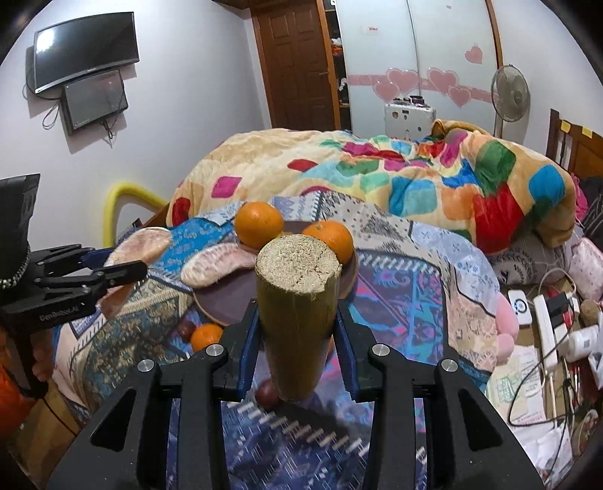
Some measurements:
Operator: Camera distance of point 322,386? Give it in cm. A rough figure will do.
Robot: 17 centimetres
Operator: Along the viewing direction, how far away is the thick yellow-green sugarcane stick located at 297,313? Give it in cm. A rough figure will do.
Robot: 9 centimetres
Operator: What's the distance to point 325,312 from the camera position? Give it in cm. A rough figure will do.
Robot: 9 centimetres
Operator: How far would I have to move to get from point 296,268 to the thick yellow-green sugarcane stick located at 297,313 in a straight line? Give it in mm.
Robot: 17 millimetres
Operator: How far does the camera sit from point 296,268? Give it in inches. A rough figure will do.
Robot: 4 inches
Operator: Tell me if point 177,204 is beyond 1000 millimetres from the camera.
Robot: no
